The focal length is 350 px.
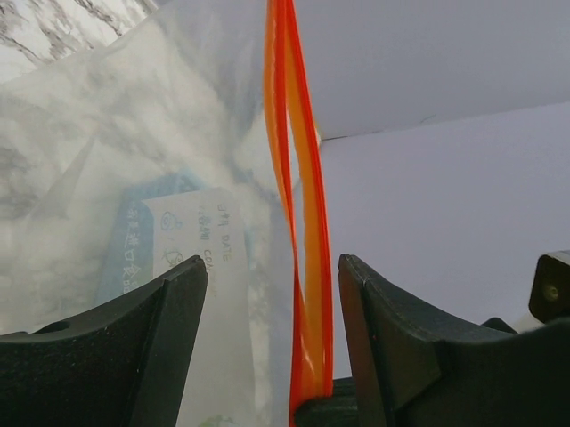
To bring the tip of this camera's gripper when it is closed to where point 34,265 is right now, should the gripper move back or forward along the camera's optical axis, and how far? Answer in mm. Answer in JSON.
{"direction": "forward", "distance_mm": 159}

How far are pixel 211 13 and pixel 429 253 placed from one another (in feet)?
2.13

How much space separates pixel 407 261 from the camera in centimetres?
80.2

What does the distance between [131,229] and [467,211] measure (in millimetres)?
704

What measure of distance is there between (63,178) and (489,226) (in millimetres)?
788

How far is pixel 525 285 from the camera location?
2.315ft

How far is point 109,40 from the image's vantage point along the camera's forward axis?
16.51 inches

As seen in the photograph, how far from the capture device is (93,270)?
36.8 centimetres

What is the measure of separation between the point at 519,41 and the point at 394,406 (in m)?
0.75

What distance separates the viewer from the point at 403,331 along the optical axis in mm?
69

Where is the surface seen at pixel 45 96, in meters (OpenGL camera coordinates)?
(-0.235, 0.118, -0.334)

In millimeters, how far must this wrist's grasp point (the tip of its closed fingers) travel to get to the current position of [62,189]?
294

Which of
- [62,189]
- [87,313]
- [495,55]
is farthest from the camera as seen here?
[495,55]

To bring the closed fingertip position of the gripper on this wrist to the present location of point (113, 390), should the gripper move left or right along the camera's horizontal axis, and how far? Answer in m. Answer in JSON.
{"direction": "left", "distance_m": 0.027}

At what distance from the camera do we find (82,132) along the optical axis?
371 mm

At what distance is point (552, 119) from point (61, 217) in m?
0.94

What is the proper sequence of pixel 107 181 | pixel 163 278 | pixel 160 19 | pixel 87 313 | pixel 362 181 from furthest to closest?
1. pixel 362 181
2. pixel 160 19
3. pixel 107 181
4. pixel 163 278
5. pixel 87 313

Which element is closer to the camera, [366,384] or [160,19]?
[366,384]

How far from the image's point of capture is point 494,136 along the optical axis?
2.637 feet

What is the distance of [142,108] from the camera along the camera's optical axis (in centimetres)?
46.6

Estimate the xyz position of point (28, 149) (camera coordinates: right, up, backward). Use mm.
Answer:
(-235, 62, -312)

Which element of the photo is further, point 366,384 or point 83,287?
point 83,287

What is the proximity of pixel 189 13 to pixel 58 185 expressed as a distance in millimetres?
371

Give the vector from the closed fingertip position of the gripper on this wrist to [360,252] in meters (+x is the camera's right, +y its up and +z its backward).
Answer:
(0.181, -0.063, -0.693)

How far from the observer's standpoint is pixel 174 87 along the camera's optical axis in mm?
543

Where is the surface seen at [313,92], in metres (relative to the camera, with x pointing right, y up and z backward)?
(0.056, 0.273, -0.754)

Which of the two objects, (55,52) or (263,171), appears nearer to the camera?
(55,52)
